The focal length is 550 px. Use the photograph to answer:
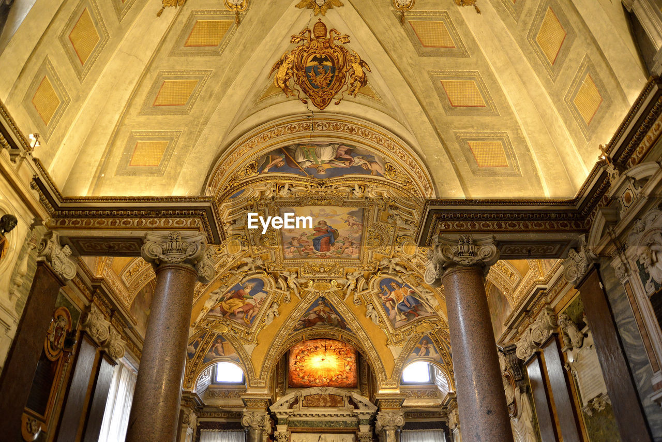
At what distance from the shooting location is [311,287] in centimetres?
1914

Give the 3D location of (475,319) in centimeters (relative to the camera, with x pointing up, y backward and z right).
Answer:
(-144, -812, 213)

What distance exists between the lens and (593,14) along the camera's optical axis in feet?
26.4

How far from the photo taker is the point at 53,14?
317 inches

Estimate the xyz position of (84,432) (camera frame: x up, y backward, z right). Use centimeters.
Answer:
(-434, -1134, -508)

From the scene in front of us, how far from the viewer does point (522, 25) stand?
956 centimetres

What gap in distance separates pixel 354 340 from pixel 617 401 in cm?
1403

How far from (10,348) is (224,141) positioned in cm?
491

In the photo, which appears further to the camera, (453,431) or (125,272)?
(453,431)

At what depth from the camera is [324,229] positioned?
16.4 m

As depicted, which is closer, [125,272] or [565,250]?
[565,250]

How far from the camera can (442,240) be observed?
9.02 m

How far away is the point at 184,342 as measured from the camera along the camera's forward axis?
26.3 ft

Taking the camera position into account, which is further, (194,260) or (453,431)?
(453,431)

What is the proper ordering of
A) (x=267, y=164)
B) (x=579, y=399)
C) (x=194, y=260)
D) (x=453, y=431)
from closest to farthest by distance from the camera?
1. (x=194, y=260)
2. (x=579, y=399)
3. (x=267, y=164)
4. (x=453, y=431)

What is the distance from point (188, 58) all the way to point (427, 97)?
4.50 meters

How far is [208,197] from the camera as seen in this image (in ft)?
30.0

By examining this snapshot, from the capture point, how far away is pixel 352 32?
33.6ft

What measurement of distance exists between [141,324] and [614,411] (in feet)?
37.0

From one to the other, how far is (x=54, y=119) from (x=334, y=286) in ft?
38.9

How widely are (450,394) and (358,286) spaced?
5258 mm

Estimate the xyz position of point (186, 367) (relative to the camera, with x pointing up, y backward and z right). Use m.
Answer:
(-5.27, -19.84, -5.20)

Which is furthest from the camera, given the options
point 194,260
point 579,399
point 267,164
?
point 267,164
